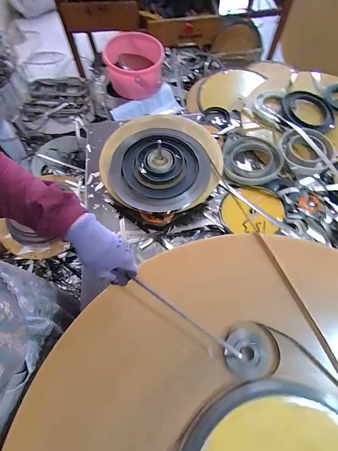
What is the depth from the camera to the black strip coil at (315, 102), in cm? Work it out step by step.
Opposite edges: (280, 103), (334, 118)
Real span across the view ≈ 15.9 cm
Span in pixels = sqrt((334 - 280)^2 + (118 - 103)^2) = 56 px
Focal length ≈ 250 px
Depth = focal length * real span / span in pixels = 250 * 15.9 / 56 = 71.0 cm
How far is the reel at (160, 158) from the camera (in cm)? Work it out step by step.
Opposite edges: (99, 163), (223, 163)
Real span across the view ≈ 29.1 cm
Span in pixels = 223 - 99 = 124 px
Depth = focal length * real span / span in pixels = 250 * 29.1 / 124 = 58.7 cm
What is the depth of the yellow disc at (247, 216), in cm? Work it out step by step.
Opposite edges: (220, 211), (284, 211)
Real span across the view ≈ 14.9 cm
Span in pixels = 284 - 220 = 64 px
Depth = focal length * real span / span in pixels = 250 * 14.9 / 64 = 58.2 cm
